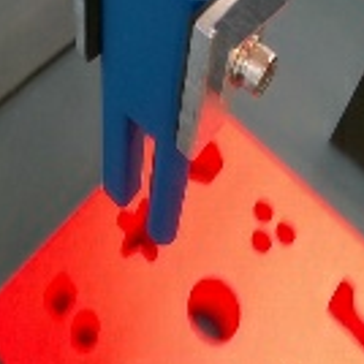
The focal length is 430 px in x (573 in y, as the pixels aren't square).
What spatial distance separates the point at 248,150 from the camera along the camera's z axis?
35.8cm

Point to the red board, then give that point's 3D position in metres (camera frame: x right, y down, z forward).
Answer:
(215, 319), at (0.024, 0.077, 0.329)

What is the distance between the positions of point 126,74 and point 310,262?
0.716 feet

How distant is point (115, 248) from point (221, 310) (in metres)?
0.085

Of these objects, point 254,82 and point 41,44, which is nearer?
point 254,82

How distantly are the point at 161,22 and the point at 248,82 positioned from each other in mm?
29

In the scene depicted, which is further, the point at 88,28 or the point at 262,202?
the point at 262,202

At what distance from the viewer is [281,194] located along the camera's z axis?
34.5cm

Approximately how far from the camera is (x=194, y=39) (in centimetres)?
11.6

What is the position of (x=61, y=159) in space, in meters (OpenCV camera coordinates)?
(-0.113, -0.016, 0.386)

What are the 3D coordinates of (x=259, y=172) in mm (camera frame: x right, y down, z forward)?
(60, -6, 351)

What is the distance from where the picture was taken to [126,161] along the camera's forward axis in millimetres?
178

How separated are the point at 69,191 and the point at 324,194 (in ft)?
0.771

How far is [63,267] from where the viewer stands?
0.289 metres

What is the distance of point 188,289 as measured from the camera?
0.297 m

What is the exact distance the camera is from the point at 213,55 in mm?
115

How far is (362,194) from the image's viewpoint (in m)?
0.423

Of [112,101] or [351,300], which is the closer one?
[112,101]
